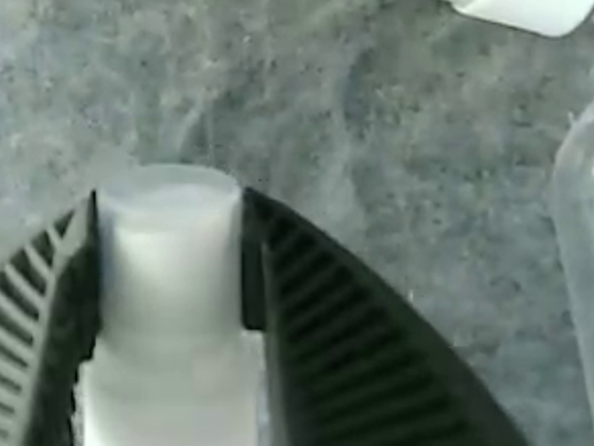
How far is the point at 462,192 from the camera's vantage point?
163 mm

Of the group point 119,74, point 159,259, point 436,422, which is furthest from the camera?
point 119,74

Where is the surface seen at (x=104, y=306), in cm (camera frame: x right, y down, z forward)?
(-2.7, 1.2, 12.8)

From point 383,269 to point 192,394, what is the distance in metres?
0.05

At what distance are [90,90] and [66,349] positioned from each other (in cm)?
6.4

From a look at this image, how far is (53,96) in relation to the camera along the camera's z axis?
0.16 metres

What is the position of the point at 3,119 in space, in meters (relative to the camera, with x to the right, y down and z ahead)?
(-0.052, -0.018, 0.158)

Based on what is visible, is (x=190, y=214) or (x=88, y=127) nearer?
(x=190, y=214)

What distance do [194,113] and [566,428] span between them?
0.277ft

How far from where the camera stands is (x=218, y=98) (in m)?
0.16

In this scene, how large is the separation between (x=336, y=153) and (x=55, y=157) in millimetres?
50

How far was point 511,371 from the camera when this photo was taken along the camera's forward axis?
6.55 inches

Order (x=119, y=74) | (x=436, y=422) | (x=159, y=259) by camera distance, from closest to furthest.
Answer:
(x=436, y=422) → (x=159, y=259) → (x=119, y=74)

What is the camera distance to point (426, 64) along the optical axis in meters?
0.16

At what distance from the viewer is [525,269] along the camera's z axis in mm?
165

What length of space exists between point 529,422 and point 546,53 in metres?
0.06

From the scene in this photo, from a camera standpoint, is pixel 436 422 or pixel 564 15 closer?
pixel 436 422

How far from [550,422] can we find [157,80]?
3.55 inches

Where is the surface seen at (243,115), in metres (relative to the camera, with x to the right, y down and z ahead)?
(-0.009, -0.019, 0.160)

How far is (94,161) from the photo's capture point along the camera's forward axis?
15.9cm

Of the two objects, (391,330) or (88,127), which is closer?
(391,330)

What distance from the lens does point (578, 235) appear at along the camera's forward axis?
0.16 m

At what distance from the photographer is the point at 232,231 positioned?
0.13 m
